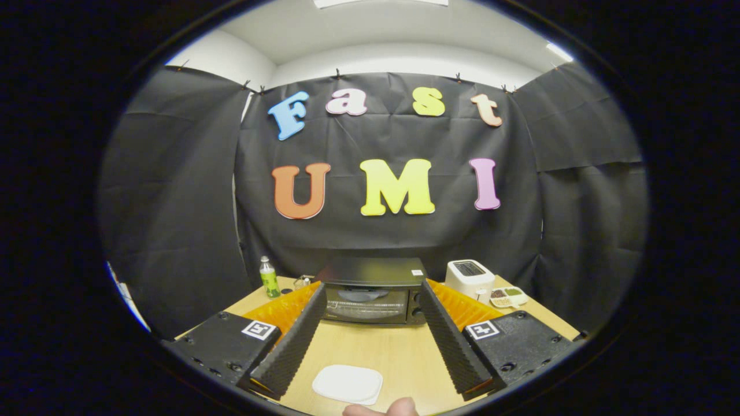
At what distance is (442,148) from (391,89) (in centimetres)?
52.3

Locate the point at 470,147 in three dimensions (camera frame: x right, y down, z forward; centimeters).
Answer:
(50.8, -42.2, 86.1)

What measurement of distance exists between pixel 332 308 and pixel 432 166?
0.824 meters

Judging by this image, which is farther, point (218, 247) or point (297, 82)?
point (297, 82)

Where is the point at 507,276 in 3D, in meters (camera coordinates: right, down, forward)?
(0.766, 0.403, 0.843)

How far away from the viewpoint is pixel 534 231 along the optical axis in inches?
31.64

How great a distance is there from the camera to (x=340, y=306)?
482mm

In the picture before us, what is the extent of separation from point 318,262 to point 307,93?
115.7 centimetres

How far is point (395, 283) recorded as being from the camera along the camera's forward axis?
17.87 inches

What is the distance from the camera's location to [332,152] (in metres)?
0.902

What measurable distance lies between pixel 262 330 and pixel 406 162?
93.1 centimetres

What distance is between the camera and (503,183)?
0.840m

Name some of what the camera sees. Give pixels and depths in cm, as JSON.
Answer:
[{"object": "wooden table", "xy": [398, 346], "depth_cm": 38.8}]

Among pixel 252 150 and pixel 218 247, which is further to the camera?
pixel 252 150

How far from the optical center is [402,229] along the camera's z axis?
85.8cm

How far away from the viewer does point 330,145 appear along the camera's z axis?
90.1cm

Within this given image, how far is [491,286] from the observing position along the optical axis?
460mm
